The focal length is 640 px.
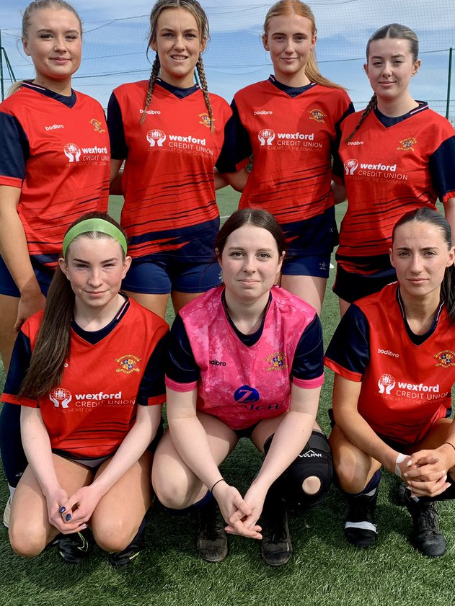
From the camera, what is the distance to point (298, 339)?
228 cm

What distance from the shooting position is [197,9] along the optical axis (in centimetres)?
269

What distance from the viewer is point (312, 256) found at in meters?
2.98

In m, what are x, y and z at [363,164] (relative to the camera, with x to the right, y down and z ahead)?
(0.59, -0.60, 2.70)

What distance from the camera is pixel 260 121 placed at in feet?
9.55

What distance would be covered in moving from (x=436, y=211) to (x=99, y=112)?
1.45 meters

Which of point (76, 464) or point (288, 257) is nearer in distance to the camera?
point (76, 464)

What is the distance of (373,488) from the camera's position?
2.49 meters

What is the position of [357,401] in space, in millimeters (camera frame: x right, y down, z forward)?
(500, 379, 2447)

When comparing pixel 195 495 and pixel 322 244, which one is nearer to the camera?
pixel 195 495

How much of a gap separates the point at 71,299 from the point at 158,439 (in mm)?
665

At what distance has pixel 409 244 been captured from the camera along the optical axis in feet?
7.35

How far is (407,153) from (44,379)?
1.69m

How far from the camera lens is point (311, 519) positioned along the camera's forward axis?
8.48ft

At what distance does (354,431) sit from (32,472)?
1171mm

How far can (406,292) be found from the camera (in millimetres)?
2350

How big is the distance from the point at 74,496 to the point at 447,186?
6.19 ft

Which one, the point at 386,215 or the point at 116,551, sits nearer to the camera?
the point at 116,551

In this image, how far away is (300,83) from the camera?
294 cm

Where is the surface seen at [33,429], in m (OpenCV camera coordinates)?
(-0.69, 0.45, 2.32)

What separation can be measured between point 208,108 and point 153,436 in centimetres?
144
